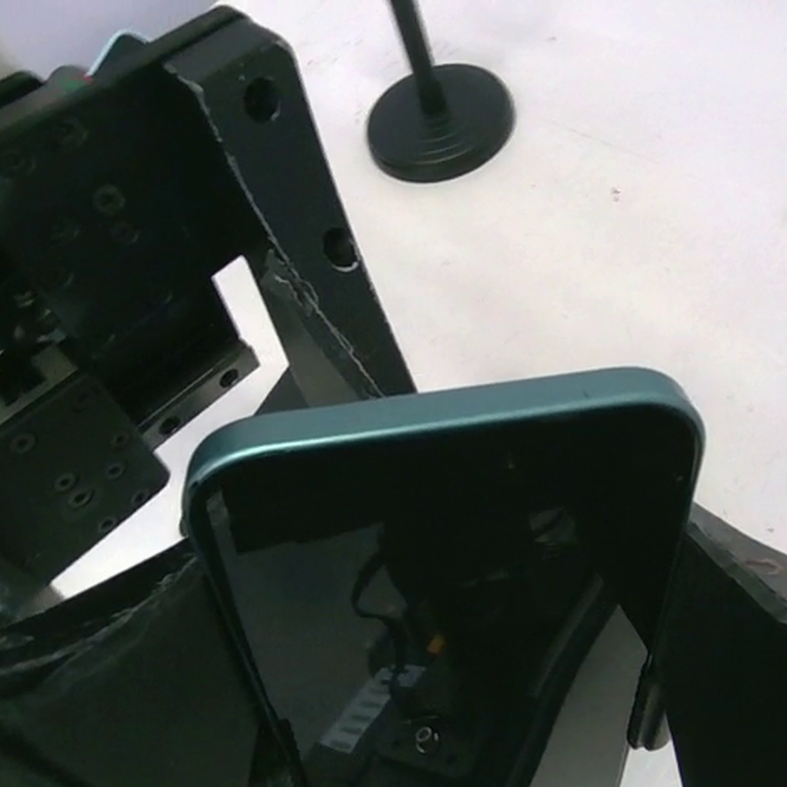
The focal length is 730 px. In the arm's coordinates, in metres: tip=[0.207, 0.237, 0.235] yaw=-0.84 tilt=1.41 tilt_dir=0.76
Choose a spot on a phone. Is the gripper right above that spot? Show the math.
Phone: at (430, 529)
Spot straight below the gripper: (570, 681)
Gap right in the image ≈ 0.005 m (measured in the arm's xy plane; from this camera angle, the point appears left of the landing spot)
Gap up in the image ≈ -0.023 m (measured in the arm's xy plane; from this camera angle, the point appears above the landing spot)
Image right, in the arm's axes = (cos(yaw), sin(yaw)) = (cos(-0.84), sin(-0.84)) = (0.667, -0.745)
Image up, in the arm's axes = (-sin(yaw), cos(yaw)) = (0.745, 0.667)
Move = gap right * image right + gap up * image up = 0.005 * (0.667, -0.745) + (-0.023) * (0.745, 0.667) = (-0.014, -0.019) m
Goal = tip + move = (0.207, 0.237) + (-0.014, -0.019) = (0.193, 0.218) m
Distance to move = sqrt((-0.014)^2 + (-0.019)^2) = 0.024 m
Lined up (within 0.02 m)? 0.024 >= 0.02, so no
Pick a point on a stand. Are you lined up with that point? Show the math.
Stand: at (440, 116)
Spot straight below the gripper: (570, 681)
Gap right in the image ≈ -0.063 m
Gap up in the image ≈ 0.391 m
Image right, in the arm's axes = (cos(yaw), sin(yaw)) = (cos(-0.84), sin(-0.84)) = (0.667, -0.745)
Image up, in the arm's axes = (-sin(yaw), cos(yaw)) = (0.745, 0.667)
Move = gap right * image right + gap up * image up = -0.063 * (0.667, -0.745) + 0.391 * (0.745, 0.667) = (0.249, 0.308) m
Goal = tip + move = (0.207, 0.237) + (0.249, 0.308) = (0.456, 0.545) m
Distance to move = sqrt(0.249^2 + 0.308^2) = 0.396 m
Lined up (within 0.02 m)? 0.396 >= 0.02, so no
